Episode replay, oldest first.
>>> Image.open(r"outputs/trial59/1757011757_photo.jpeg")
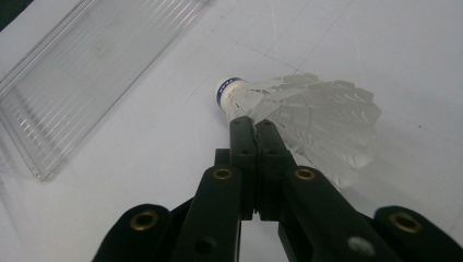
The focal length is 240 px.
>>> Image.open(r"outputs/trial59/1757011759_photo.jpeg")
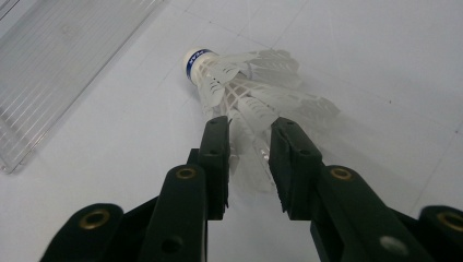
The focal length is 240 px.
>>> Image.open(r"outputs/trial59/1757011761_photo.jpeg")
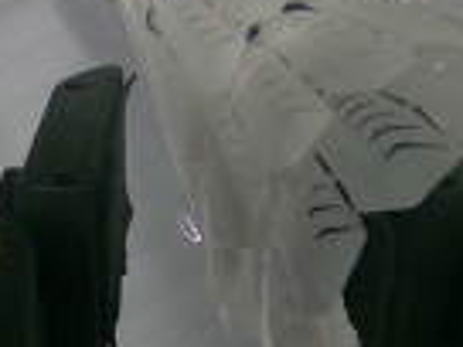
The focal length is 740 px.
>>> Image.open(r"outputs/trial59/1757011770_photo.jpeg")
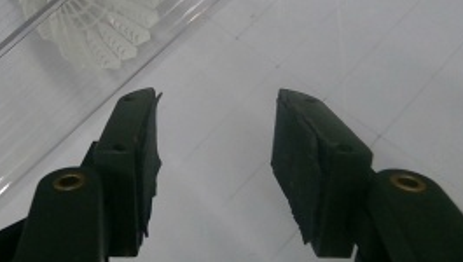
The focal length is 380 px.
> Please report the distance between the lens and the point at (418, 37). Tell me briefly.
Estimated at 0.20 metres.
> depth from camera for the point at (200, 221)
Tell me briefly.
0.18 metres, roughly.
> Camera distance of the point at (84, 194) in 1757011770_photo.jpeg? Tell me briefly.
Roughly 0.07 metres from the viewpoint.
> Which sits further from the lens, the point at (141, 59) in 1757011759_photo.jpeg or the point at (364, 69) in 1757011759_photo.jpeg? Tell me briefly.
My answer is the point at (141, 59) in 1757011759_photo.jpeg.
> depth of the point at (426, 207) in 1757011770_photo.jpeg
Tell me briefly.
Around 0.07 metres.
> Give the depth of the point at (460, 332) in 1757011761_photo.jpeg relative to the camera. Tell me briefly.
It's about 0.08 metres away.
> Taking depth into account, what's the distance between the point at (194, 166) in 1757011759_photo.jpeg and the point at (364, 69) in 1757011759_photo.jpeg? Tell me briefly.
Looks like 0.13 metres.
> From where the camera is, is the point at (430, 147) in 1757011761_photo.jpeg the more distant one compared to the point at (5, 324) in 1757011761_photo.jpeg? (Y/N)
Y
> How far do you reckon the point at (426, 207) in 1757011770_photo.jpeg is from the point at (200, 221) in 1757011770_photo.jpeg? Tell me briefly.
Close to 0.12 metres.
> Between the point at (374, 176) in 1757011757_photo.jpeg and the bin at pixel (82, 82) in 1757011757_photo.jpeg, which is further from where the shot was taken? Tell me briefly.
I think the bin at pixel (82, 82) in 1757011757_photo.jpeg.
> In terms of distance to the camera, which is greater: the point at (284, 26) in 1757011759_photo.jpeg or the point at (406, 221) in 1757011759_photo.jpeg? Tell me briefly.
The point at (284, 26) in 1757011759_photo.jpeg is farther.
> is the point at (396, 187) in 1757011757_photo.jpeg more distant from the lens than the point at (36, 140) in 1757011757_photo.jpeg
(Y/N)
N
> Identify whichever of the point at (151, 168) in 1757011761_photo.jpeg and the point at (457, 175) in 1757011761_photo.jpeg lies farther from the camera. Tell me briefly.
I'd go with the point at (151, 168) in 1757011761_photo.jpeg.
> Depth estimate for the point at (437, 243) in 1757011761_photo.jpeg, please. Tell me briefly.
Depth: 0.08 metres.
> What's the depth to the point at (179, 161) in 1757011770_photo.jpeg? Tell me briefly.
About 0.19 metres from the camera.
